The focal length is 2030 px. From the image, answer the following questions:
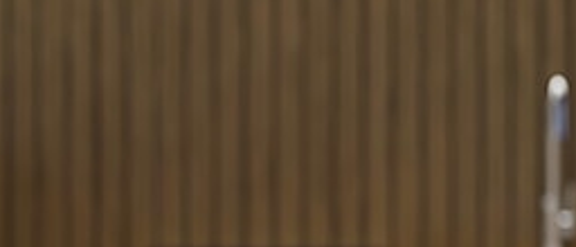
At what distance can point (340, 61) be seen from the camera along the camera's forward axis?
14.8ft

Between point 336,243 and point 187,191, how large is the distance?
35cm

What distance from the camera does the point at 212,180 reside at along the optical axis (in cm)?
453

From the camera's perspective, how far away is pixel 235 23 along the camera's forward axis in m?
4.52

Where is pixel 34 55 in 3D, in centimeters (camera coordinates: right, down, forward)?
(-56, -15, 456)

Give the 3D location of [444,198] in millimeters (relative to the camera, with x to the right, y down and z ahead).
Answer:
(348, 168, 4502)

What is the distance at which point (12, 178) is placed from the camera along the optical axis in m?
4.57

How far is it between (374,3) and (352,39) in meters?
0.09

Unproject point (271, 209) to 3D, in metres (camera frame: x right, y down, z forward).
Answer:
(-0.04, 0.19, 4.52)

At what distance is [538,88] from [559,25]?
5.8 inches

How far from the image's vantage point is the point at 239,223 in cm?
453

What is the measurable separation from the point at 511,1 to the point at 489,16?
6 centimetres

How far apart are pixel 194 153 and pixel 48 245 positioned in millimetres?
389

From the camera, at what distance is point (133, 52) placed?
4539 millimetres

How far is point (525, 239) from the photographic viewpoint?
4.50m

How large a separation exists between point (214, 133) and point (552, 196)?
2.51 ft

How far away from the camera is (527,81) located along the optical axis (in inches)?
176

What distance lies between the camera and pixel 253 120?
452 cm
